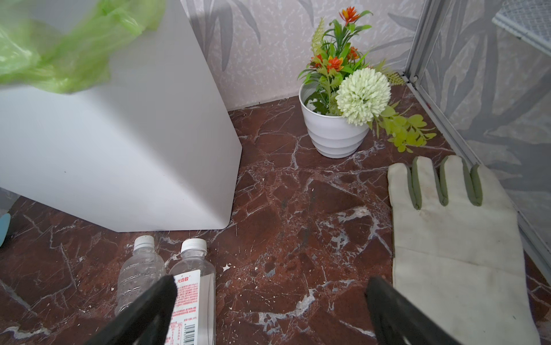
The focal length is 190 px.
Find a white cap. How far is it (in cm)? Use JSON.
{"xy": [192, 243], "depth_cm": 31.3}
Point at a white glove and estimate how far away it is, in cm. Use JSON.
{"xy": [458, 270], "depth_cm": 23.9}
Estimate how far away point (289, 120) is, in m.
0.473
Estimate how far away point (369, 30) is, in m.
0.444
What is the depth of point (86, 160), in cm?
19.5
